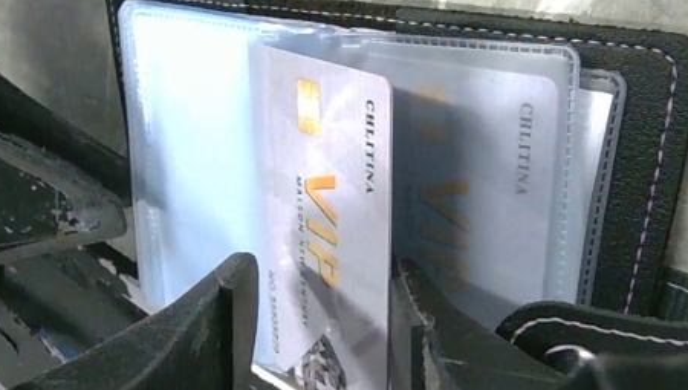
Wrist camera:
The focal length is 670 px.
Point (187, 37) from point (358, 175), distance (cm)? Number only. 6.4
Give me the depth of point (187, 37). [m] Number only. 0.164
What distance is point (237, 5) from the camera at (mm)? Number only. 164
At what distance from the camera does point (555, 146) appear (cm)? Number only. 11.5
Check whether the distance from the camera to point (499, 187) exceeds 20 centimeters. No
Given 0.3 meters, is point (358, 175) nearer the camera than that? Yes
